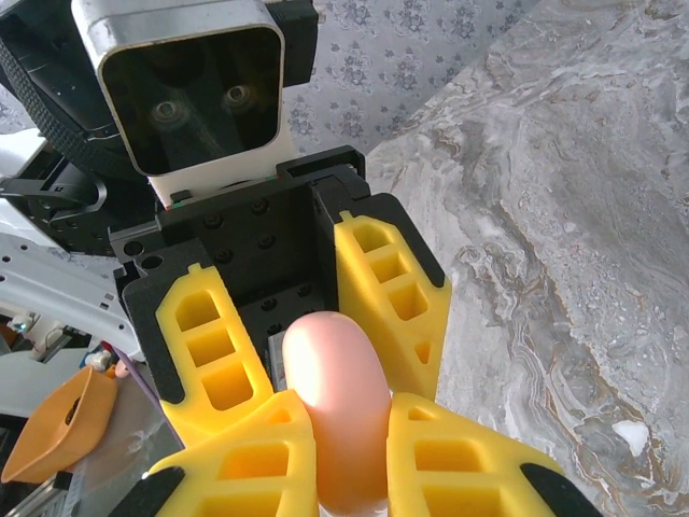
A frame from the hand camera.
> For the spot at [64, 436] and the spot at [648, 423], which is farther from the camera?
The spot at [64, 436] is the more distant one.
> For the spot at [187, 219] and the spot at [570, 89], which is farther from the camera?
The spot at [570, 89] is the more distant one.
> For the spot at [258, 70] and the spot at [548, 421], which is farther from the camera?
The spot at [548, 421] is the more distant one.
